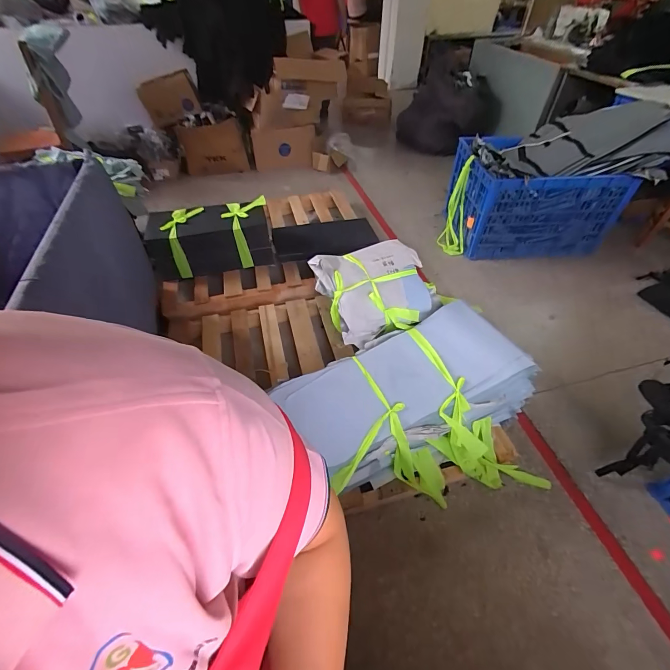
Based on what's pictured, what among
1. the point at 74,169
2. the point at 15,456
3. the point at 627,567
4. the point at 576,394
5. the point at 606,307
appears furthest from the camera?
the point at 606,307

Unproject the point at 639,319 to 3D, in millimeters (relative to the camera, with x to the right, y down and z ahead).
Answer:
(1530, -76, 1721)

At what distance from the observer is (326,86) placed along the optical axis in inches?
93.60

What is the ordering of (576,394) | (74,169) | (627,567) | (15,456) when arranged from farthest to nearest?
(576,394) > (74,169) > (627,567) > (15,456)

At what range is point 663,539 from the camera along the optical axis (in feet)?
3.620

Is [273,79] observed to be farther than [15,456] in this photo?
Yes

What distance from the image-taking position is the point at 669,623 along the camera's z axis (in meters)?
0.922

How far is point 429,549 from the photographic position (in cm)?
107.1

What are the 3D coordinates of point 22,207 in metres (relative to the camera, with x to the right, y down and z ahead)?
(-1.191, -0.487, 1.304)

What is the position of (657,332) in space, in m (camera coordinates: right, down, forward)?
(1.576, -0.010, 1.670)

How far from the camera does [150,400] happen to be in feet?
0.535

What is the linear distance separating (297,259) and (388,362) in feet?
2.863

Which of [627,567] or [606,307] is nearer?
[627,567]

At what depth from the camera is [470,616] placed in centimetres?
96.6

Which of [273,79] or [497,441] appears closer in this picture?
[497,441]

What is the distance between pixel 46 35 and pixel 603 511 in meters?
3.402

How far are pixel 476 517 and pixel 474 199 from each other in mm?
1635

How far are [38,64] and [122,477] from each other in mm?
2695

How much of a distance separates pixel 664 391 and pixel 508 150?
1.591 m

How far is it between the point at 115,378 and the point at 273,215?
2240mm

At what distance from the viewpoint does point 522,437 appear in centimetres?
129.8

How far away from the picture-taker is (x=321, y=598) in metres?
0.319

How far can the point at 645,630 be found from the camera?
916 mm
